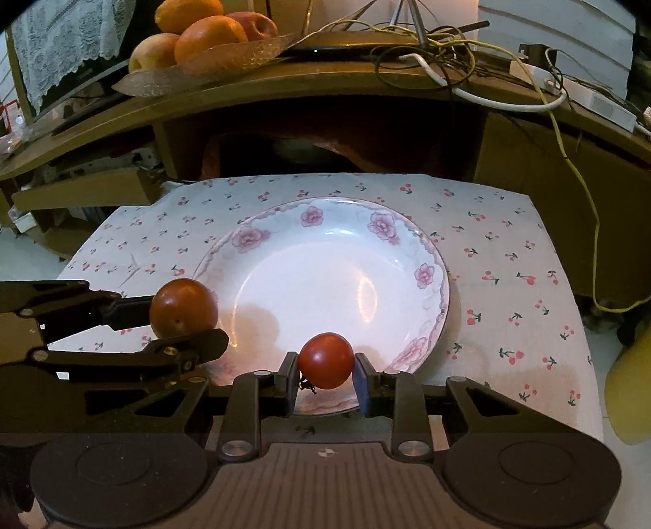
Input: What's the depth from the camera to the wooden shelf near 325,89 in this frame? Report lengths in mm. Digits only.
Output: 256
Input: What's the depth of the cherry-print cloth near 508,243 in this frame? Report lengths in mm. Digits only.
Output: 244
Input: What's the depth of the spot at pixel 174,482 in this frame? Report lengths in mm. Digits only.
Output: 41
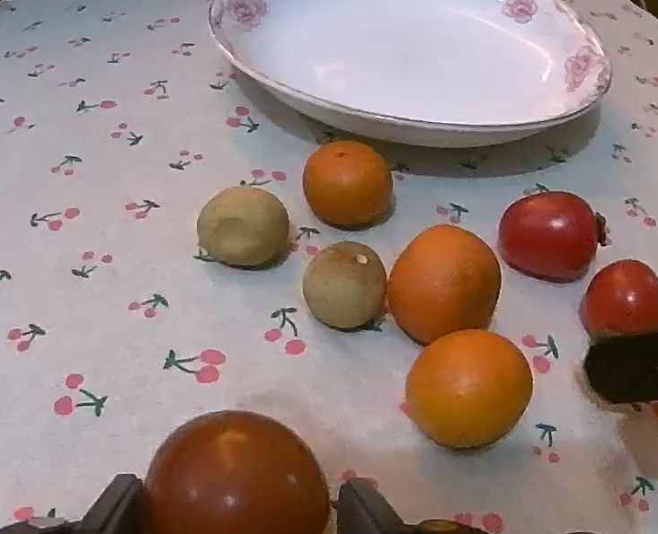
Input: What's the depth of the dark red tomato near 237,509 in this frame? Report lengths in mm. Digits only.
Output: 120
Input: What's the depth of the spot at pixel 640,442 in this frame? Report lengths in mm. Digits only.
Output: 182
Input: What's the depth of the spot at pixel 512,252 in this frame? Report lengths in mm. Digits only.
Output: 222
